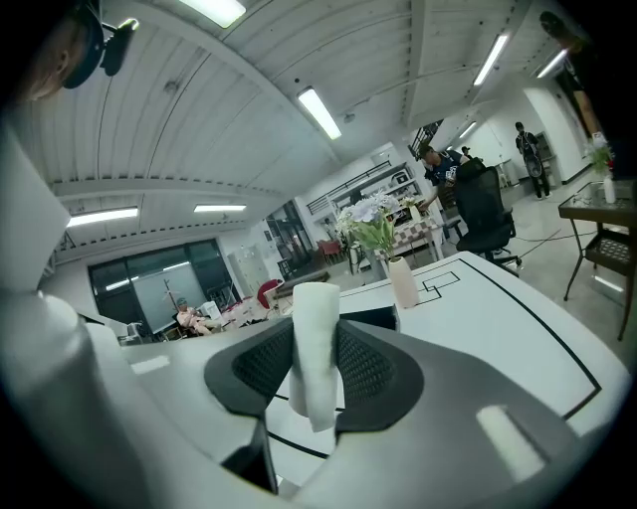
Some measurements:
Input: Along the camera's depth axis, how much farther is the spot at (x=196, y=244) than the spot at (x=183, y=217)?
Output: 0.98 m
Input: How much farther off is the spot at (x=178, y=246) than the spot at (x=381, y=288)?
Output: 2.86 m
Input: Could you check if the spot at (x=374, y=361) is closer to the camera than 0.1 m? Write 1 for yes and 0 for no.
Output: 1
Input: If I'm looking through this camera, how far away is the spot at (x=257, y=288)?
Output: 4.21 m
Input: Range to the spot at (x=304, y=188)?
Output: 4.23 m
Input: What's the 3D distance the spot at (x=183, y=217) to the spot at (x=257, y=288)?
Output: 2.75 m
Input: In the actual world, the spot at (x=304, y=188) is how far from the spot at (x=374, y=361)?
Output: 4.57 m
